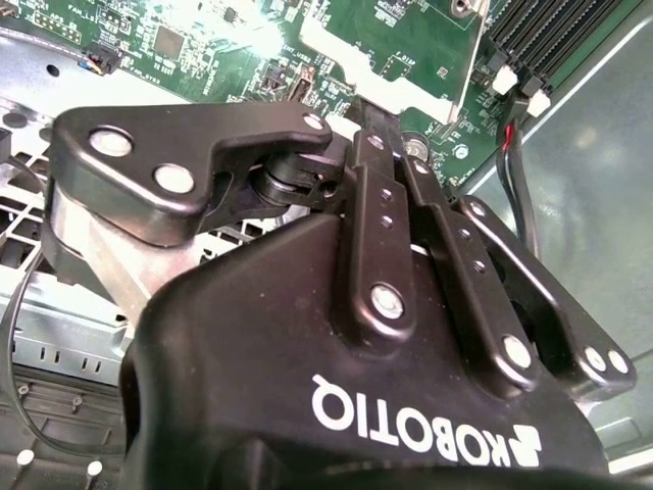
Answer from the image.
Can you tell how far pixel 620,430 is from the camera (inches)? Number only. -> 4.5
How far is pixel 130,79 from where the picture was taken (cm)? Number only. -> 18.7
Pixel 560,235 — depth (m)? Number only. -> 0.161
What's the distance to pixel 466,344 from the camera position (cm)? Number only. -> 7.1
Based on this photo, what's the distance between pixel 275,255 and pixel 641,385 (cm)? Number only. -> 11.8
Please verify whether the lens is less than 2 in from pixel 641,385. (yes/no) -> no
